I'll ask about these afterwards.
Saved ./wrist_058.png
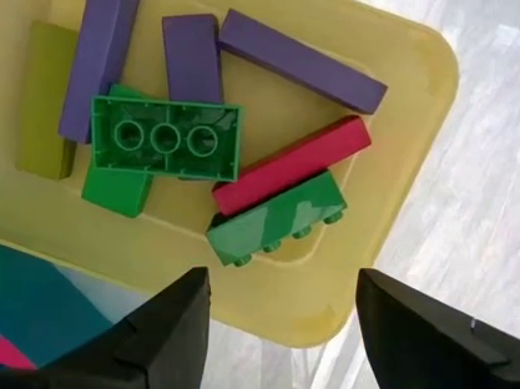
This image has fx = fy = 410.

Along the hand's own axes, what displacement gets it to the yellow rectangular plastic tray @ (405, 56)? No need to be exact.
The TCP reaches the yellow rectangular plastic tray @ (405, 56) after a tool-frame translation of 7 cm to the right, 6 cm up and 11 cm forward.

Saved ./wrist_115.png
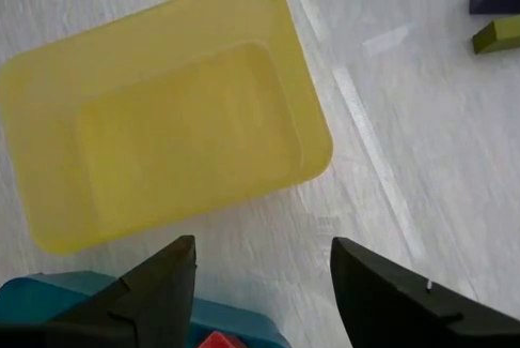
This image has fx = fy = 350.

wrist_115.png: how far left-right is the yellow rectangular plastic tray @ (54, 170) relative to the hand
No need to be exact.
The sideways correction needed to align the end effector with the yellow rectangular plastic tray @ (54, 170) is 16 cm to the left.

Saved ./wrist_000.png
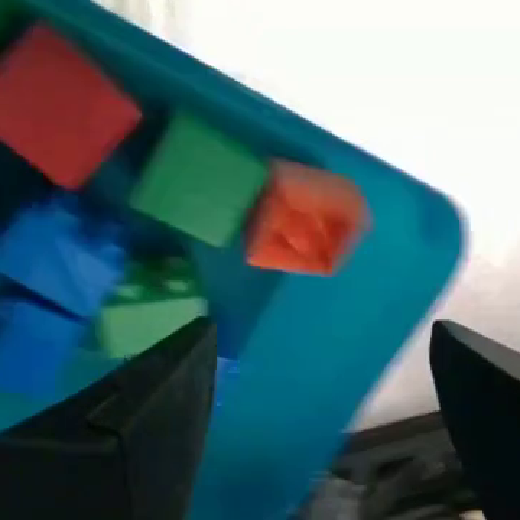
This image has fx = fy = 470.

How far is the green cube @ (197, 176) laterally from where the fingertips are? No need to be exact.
The lateral offset of the green cube @ (197, 176) from the gripper fingertips is 4 cm to the left.

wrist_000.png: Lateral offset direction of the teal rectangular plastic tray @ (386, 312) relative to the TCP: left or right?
In the photo, the teal rectangular plastic tray @ (386, 312) is found to the right of the gripper.

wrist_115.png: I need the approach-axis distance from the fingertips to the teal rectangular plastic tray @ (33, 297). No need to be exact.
Only counting the approach direction, the teal rectangular plastic tray @ (33, 297) is forward of the fingertip plane by 9 cm.

